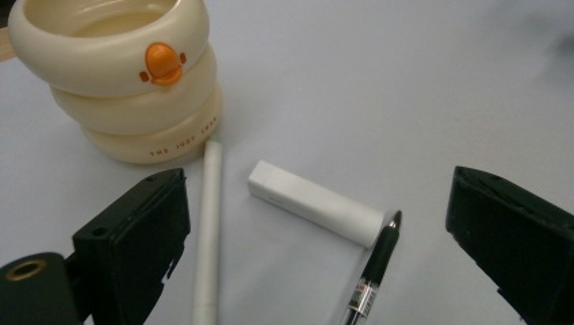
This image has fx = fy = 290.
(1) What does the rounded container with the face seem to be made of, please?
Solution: Ceramic or smooth plastic
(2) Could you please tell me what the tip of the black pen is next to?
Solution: The tip of the black pen is next to one end of the white rectangular block.
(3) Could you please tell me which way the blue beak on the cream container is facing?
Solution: The beak on the cream container is orange, not blue, and it faces toward the camera.
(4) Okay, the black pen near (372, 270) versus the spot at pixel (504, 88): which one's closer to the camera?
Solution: black pen near (372, 270)
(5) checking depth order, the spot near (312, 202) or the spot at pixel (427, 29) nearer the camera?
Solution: spot near (312, 202)
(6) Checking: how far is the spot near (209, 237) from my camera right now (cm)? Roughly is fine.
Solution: 19
